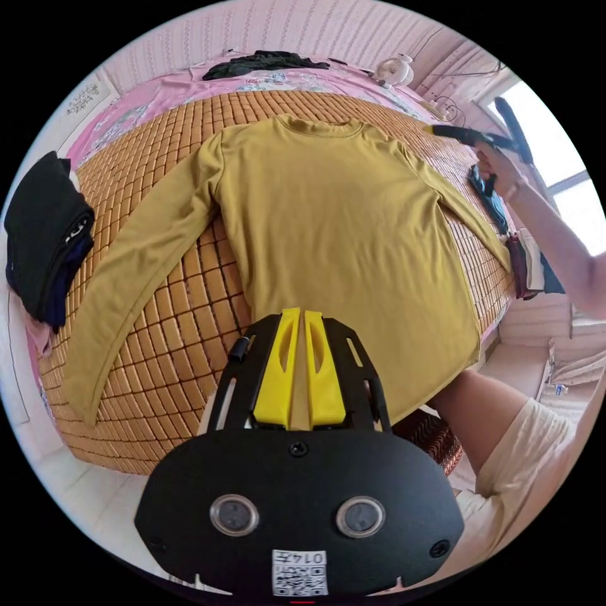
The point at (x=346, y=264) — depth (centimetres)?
26.8 centimetres.
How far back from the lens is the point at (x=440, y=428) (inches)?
13.8 inches.
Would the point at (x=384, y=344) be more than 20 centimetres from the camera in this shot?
Yes.
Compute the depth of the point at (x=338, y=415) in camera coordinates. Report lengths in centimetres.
6.1 centimetres.
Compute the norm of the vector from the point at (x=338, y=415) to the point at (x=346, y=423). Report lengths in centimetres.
0.6 centimetres.
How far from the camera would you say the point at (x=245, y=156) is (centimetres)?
24.9 centimetres.
